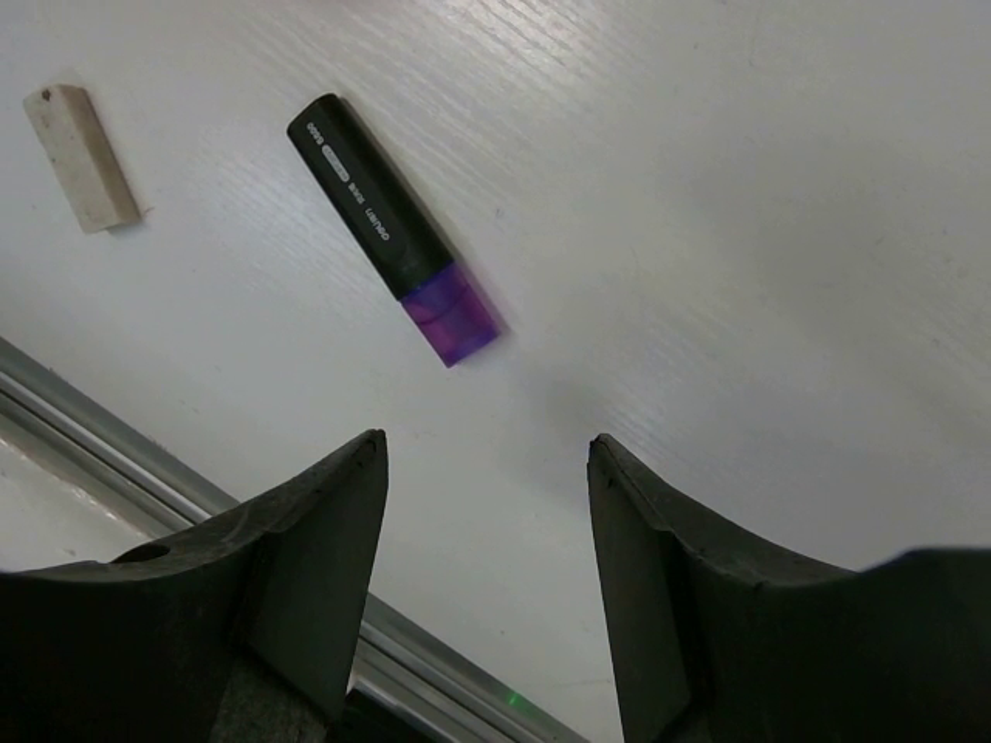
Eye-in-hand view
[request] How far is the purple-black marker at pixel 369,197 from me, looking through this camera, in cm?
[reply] 21.5 cm
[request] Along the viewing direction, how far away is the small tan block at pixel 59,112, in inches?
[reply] 9.1 in
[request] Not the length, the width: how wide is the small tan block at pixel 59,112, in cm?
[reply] 2.3 cm
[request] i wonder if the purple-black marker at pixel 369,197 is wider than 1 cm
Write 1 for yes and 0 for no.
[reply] 1
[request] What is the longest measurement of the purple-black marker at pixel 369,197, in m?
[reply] 0.103 m
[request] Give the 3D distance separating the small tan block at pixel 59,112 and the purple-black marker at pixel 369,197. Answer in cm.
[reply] 13.0 cm
